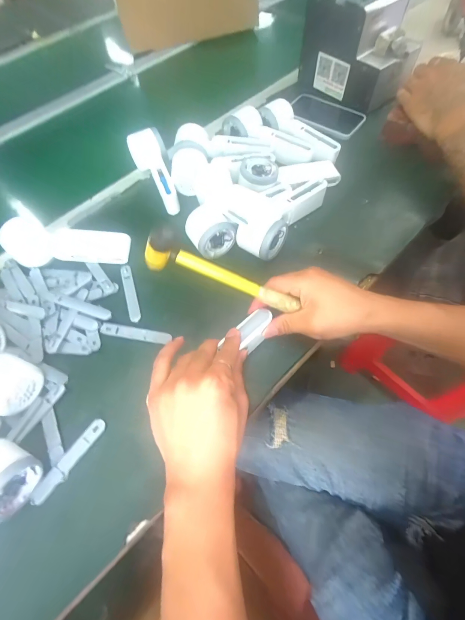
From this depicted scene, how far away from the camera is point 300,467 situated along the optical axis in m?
0.40

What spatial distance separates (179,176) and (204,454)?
40.6 centimetres

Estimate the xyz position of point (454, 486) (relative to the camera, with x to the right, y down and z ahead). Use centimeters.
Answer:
(26.8, 21.3, 36.2)

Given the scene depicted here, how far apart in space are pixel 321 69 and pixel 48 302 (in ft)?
2.14

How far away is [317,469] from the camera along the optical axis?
0.40m

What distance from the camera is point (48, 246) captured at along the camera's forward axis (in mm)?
424

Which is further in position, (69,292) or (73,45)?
(73,45)

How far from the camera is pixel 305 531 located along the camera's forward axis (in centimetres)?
39.8

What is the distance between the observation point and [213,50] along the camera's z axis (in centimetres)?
79.6

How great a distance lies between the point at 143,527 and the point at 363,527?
0.26 metres

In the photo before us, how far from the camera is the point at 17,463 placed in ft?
0.96

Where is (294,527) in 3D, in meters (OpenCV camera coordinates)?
(0.086, 0.301, 0.415)

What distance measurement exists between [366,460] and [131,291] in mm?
383

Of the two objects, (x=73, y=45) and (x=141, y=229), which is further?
(x=73, y=45)

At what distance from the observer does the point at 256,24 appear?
33.84 inches

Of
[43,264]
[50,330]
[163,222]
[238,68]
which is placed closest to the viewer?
[50,330]

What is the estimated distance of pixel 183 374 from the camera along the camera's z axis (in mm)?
271

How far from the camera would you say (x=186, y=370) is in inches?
10.86

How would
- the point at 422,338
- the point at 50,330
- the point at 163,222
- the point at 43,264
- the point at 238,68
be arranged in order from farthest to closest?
the point at 238,68
the point at 163,222
the point at 43,264
the point at 50,330
the point at 422,338

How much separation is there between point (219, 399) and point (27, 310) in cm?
30.2

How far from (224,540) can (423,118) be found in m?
0.62

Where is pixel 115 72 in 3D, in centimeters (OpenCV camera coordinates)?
(-28.6, -58.1, 73.4)

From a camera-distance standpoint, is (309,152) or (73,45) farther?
(73,45)
